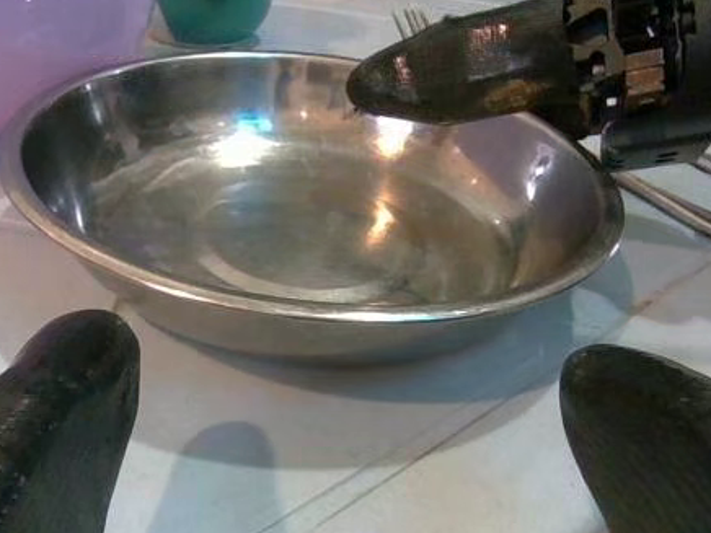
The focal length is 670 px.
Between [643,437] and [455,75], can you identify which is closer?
[643,437]

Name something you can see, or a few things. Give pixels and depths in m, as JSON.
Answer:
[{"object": "plate", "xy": [318, 202], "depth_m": 0.218}]

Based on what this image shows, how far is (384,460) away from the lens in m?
0.137

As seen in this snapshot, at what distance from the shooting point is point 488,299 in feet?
0.443

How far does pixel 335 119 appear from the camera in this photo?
0.237 m

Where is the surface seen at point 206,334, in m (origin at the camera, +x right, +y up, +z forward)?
(-0.032, -0.015, 0.141)

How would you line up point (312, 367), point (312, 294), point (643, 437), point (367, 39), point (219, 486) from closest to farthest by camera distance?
point (643, 437)
point (219, 486)
point (312, 367)
point (312, 294)
point (367, 39)

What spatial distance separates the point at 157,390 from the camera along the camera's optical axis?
143 mm

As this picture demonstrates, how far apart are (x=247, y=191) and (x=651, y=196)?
151mm

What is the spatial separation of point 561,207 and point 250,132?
0.108 metres

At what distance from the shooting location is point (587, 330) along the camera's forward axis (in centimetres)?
18.4

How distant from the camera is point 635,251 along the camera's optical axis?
22.3 centimetres

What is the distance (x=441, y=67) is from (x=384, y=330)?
0.309ft

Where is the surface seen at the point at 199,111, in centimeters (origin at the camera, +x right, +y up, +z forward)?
(-5.3, 5.3, 22.7)

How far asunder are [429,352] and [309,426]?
3.5cm

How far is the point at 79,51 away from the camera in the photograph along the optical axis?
20.2 cm

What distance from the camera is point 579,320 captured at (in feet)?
0.614

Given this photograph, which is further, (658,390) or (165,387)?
(165,387)
